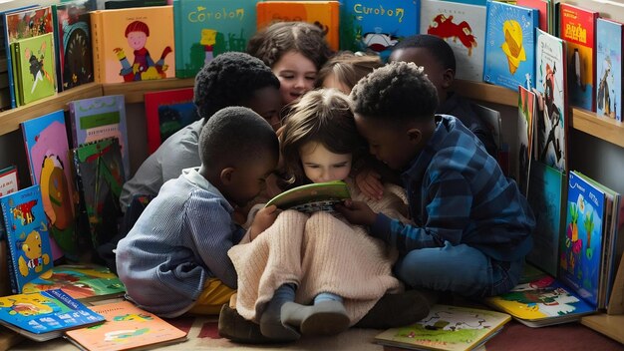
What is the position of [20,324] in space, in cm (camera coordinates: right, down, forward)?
(-64, 33, 209)

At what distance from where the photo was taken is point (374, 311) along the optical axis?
6.90 ft

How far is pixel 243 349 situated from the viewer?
6.64 feet

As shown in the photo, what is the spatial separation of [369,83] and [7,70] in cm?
96

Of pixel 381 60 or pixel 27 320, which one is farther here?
pixel 381 60

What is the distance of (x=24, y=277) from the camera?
241cm

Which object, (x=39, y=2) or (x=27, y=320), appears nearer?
(x=27, y=320)

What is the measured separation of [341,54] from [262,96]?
341 mm

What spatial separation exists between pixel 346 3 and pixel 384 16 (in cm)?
14

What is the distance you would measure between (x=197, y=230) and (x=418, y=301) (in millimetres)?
524

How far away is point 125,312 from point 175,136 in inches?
23.5

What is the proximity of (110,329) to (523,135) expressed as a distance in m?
1.17

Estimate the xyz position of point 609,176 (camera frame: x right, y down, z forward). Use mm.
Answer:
(699, 4, 2221)

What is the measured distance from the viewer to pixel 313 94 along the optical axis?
7.63ft

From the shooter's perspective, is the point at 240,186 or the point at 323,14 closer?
the point at 240,186

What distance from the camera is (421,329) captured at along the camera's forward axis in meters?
2.09

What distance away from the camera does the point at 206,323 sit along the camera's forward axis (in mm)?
2207

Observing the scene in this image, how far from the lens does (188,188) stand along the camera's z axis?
7.24 feet

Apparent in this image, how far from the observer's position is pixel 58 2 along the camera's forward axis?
2709 millimetres

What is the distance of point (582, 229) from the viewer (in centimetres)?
222

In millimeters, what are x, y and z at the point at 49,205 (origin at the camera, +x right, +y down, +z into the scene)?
(-711, 82, 2559)
